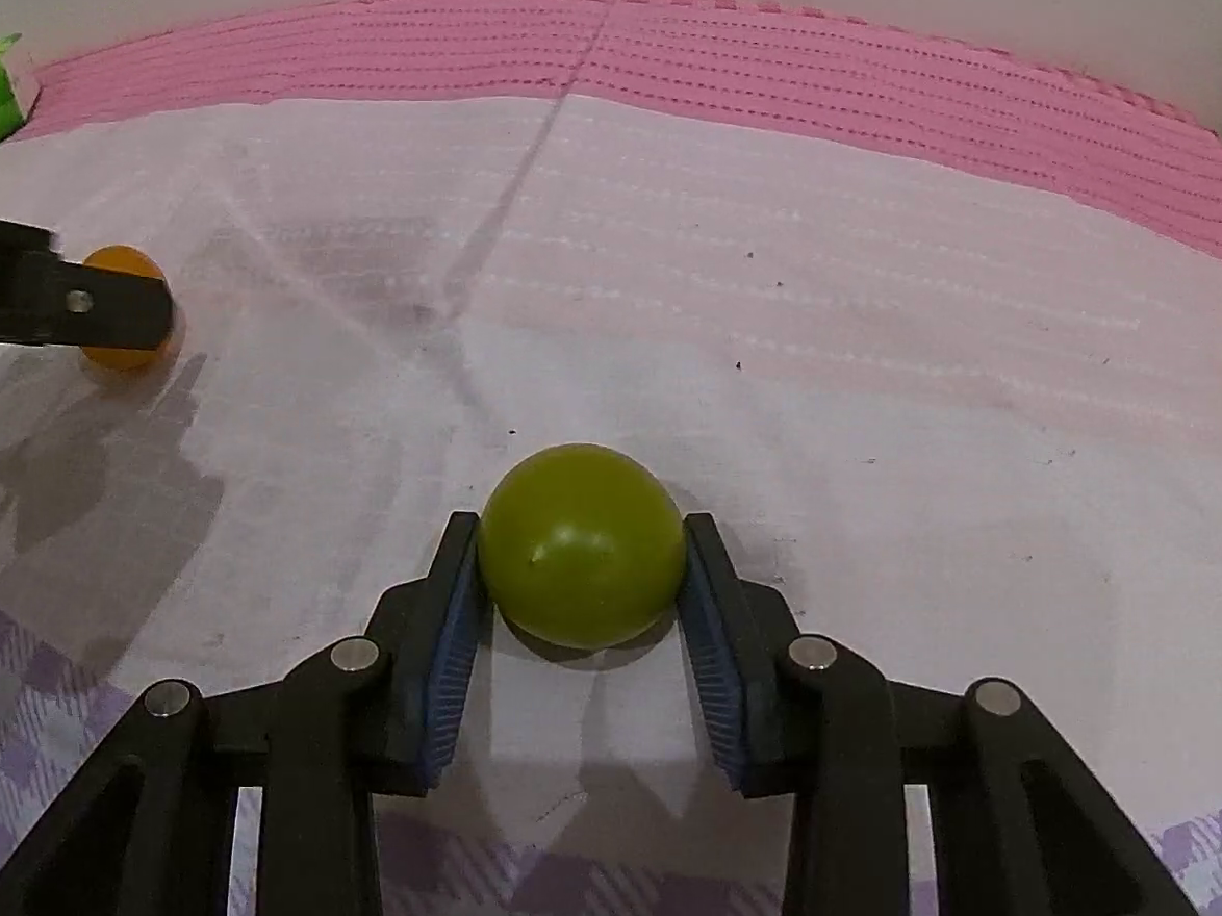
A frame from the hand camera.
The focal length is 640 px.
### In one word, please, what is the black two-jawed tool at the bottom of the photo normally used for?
Gripping

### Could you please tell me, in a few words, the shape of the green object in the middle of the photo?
Round, like a ball

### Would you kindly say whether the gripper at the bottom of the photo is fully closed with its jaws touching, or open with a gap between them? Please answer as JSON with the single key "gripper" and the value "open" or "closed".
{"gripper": "open"}

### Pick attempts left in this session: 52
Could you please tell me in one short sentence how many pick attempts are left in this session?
There are 52 pick attempts left in this session.

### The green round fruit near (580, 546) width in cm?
3.6 centimetres.

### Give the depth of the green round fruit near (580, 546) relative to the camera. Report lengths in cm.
10.0 centimetres.

